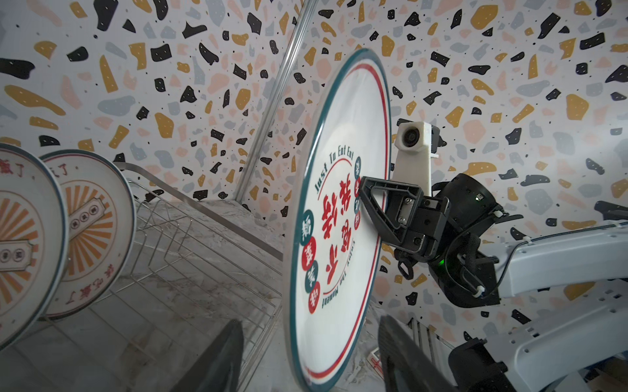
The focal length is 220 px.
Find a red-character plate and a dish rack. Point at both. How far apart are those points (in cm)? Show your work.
Red-character plate: at (95, 187), depth ≈ 26.2 cm
Dish rack: at (199, 276), depth ≈ 42.0 cm
Gap across the image ≈ 15.5 cm
Depth gap = 42.0 - 26.2 = 15.8 cm
Total distance = √(gap across the image² + depth gap²) = √(15.5² + 15.8²) = 22.1 cm
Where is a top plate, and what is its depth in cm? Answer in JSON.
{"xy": [332, 245], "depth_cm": 16.0}
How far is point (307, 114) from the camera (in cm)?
78.9
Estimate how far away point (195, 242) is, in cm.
50.7
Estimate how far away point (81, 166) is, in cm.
26.1
